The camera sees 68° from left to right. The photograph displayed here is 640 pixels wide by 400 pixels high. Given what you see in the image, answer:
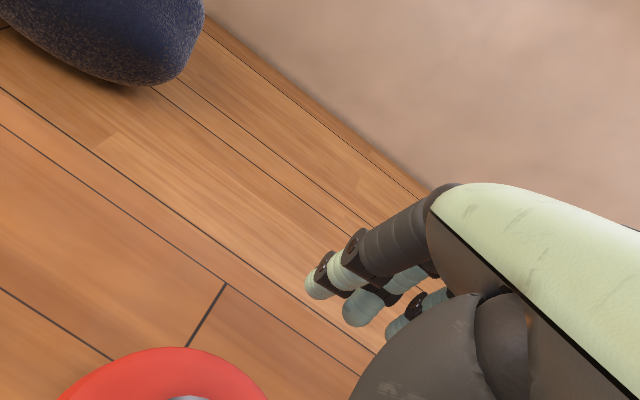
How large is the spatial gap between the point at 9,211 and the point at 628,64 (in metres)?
2.03

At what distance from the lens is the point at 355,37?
197.2cm

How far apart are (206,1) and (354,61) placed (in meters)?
0.70

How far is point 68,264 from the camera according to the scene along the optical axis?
1.044ft

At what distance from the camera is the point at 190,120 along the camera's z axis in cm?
161.4

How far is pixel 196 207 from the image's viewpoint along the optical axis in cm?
139.8

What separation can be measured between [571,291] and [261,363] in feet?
1.05

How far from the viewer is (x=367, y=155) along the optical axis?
2148 mm

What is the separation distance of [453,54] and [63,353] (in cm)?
188.3

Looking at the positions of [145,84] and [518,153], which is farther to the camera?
[518,153]

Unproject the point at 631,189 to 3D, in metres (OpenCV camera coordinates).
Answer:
(1.317, -0.044, 2.003)

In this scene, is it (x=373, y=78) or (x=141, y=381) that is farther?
(x=373, y=78)

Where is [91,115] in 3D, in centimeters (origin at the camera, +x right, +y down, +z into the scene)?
(-66.7, -24.7, 138.4)

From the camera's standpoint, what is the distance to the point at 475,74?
192.1cm

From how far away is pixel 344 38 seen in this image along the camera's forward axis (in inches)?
78.24

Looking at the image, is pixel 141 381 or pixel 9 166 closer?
pixel 141 381

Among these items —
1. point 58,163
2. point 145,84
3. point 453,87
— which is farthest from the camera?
point 453,87

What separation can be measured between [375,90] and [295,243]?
2.889ft

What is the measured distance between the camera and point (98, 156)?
131.0 cm

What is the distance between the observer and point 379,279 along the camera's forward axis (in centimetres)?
16.3

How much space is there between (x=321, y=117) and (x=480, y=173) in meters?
0.77

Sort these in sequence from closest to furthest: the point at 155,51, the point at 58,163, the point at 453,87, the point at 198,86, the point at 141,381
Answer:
the point at 141,381
the point at 58,163
the point at 155,51
the point at 198,86
the point at 453,87

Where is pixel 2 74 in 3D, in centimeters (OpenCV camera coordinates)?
(-86.7, -34.3, 129.4)
